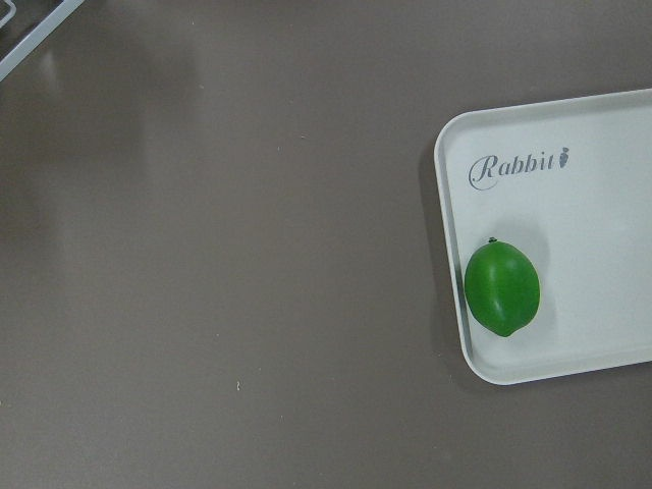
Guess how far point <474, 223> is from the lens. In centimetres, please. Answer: That's 38.9 centimetres.
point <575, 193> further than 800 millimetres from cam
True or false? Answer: false
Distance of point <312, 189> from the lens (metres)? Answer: About 0.384 metres from the camera.
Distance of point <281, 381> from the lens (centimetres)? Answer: Roughly 38.1 centimetres from the viewpoint.
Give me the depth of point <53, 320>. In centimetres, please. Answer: Depth: 37.3 centimetres.
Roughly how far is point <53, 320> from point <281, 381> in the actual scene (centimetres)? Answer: That's roughly 18.6 centimetres.
